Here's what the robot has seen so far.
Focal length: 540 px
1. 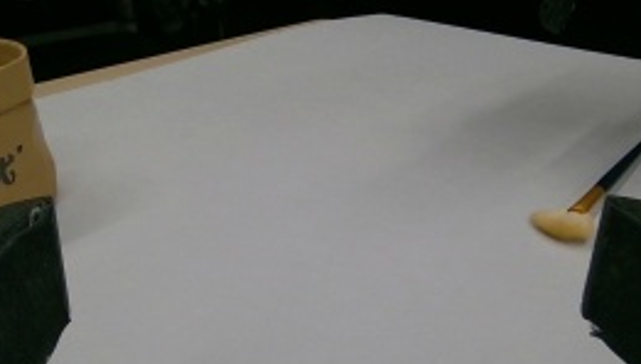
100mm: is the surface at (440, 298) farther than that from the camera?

yes

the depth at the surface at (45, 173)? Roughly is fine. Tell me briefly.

About 258mm.

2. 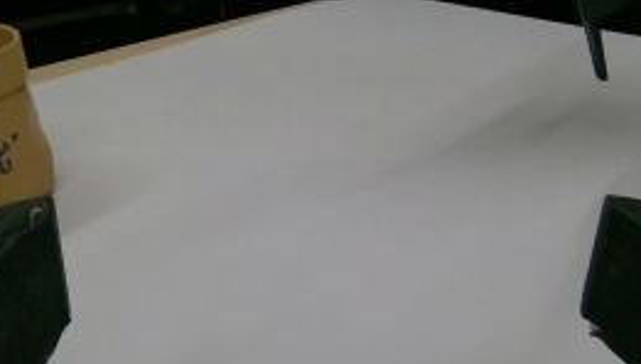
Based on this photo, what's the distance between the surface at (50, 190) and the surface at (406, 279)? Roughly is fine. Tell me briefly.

roughly 181mm

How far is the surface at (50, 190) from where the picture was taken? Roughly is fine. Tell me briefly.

Approximately 263mm.

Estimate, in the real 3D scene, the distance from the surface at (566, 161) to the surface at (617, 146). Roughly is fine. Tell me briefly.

~44mm

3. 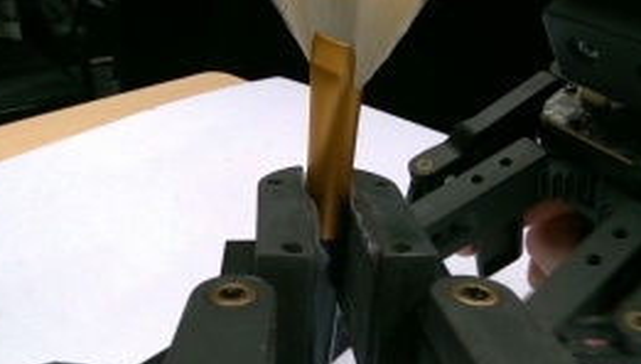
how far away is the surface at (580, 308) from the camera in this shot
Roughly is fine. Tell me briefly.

About 127mm from the camera.

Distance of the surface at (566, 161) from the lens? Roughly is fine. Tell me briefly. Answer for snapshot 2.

314mm.

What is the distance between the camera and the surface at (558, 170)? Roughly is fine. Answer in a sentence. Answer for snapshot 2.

I'd say 304mm.

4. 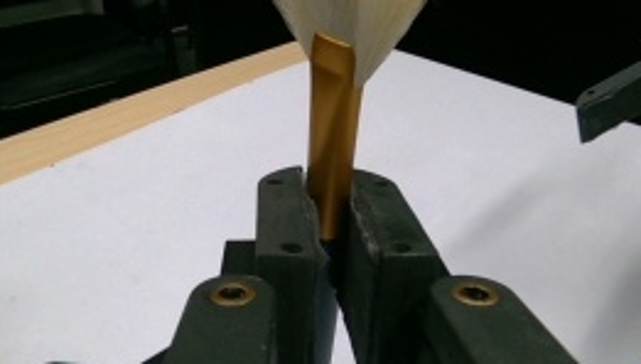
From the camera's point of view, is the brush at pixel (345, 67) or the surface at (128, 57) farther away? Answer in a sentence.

The surface at (128, 57) is further.

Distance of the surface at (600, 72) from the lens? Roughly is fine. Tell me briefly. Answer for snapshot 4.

Approximately 763mm.

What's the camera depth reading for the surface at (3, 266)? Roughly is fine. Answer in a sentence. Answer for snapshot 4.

The camera is 287mm from the surface at (3, 266).

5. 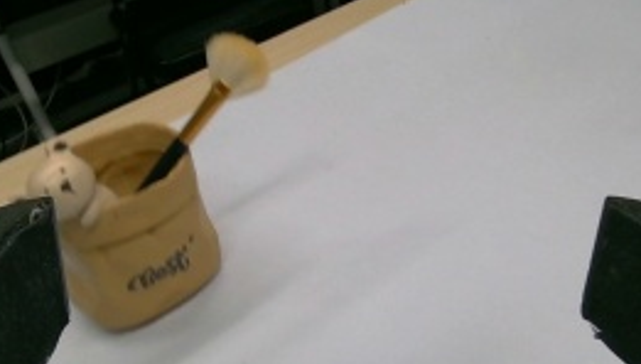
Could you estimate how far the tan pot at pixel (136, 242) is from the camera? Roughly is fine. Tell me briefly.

Roughly 238mm.

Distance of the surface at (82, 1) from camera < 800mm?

no

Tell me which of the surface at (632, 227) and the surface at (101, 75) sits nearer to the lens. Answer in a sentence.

The surface at (632, 227) is closest.

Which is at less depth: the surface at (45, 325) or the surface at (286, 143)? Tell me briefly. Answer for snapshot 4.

Should be the surface at (45, 325).

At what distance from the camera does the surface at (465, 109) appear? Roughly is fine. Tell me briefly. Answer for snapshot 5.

399mm, roughly.

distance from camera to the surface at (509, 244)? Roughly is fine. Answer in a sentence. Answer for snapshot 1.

That's 256mm.

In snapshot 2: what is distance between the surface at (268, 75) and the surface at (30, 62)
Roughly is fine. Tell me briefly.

Somewhere around 879mm.

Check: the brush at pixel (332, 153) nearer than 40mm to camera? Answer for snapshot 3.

no

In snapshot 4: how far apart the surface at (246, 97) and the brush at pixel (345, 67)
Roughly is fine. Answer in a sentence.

My estimate is 408mm.

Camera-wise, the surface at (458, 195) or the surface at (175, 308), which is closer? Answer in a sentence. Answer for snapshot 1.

The surface at (175, 308) sits closer.

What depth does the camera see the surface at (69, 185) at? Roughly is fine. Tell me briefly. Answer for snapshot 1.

About 289mm.

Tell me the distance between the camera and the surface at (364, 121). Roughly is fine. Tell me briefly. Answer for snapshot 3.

About 549mm from the camera.

